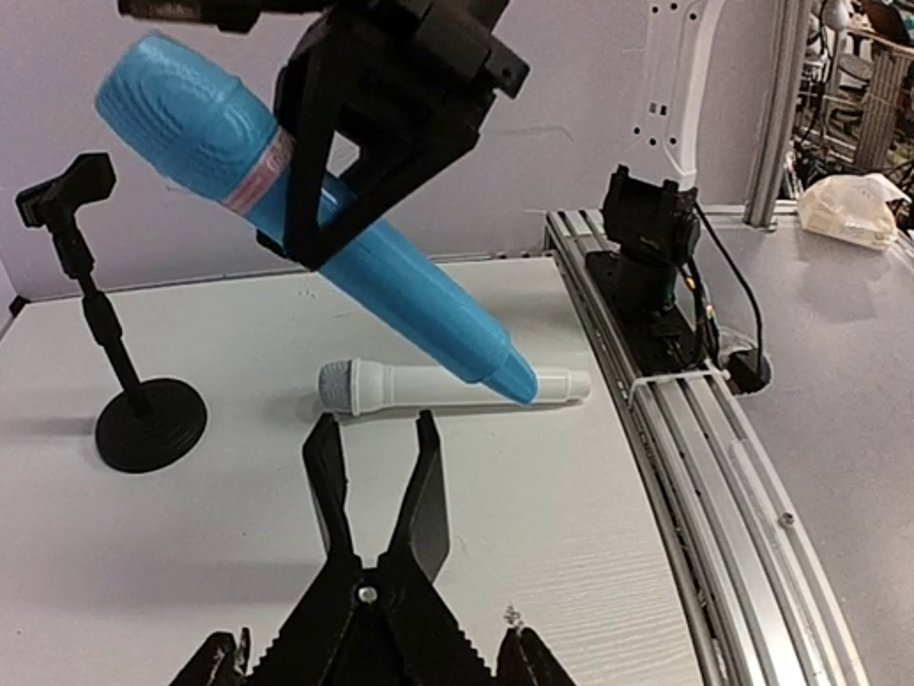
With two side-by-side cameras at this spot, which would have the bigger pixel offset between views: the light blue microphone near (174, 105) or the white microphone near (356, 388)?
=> the light blue microphone
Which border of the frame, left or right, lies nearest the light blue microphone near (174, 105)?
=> left
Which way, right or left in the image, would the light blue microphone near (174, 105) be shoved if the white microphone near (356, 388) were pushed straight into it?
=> left
